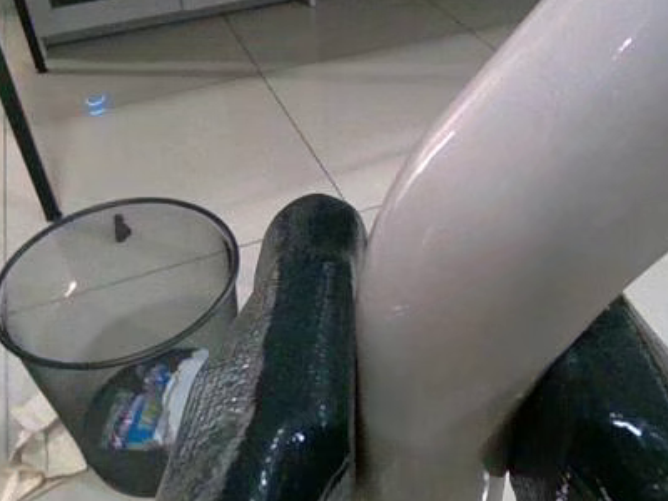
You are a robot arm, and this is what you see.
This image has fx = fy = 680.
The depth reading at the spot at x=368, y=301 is 6.5 cm.
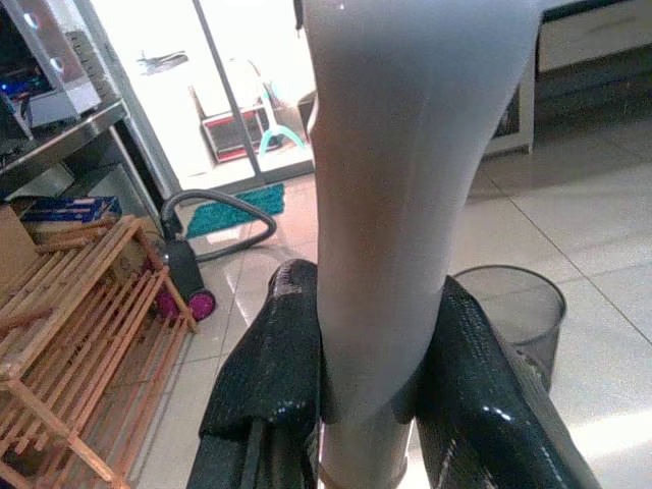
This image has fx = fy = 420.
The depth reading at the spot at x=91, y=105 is 137.2 cm.
